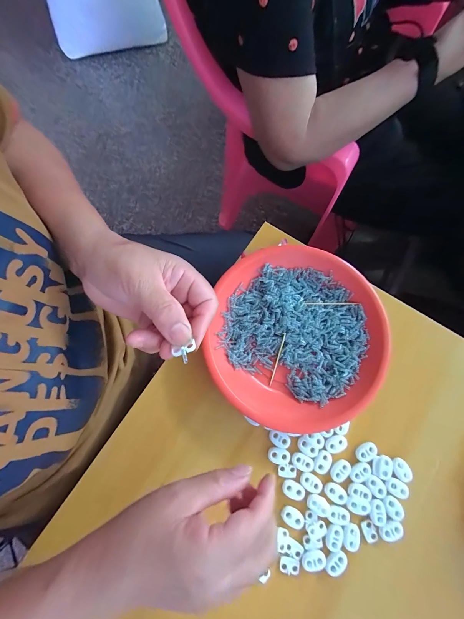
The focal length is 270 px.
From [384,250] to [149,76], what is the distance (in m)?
1.220

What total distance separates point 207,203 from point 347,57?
26.30 inches

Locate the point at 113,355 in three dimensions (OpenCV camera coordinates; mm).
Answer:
(-130, 50, 294)

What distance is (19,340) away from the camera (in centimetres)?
19.5

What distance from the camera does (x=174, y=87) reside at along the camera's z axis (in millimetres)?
1110

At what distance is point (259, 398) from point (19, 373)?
0.202m

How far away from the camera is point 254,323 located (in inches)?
11.81

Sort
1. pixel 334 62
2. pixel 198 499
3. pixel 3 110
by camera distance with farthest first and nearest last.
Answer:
pixel 334 62 > pixel 3 110 > pixel 198 499

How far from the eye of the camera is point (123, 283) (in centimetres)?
19.3

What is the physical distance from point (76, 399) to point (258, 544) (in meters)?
0.173

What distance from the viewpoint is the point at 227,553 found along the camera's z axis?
6.38 inches

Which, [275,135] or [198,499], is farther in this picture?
[275,135]

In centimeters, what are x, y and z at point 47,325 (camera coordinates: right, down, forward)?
(-14.8, 1.3, 21.4)

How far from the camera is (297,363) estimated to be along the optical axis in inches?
11.48

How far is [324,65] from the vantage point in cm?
39.8

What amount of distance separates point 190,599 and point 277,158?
471 mm

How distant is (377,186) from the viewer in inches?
21.75

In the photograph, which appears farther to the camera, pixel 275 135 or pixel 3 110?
pixel 275 135

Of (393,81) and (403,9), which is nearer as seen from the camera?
(393,81)

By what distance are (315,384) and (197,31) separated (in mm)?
523

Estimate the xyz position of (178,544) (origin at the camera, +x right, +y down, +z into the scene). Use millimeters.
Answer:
(-32, 142, 161)

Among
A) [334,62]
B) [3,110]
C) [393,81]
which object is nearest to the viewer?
[3,110]

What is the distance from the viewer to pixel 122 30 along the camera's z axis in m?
1.115
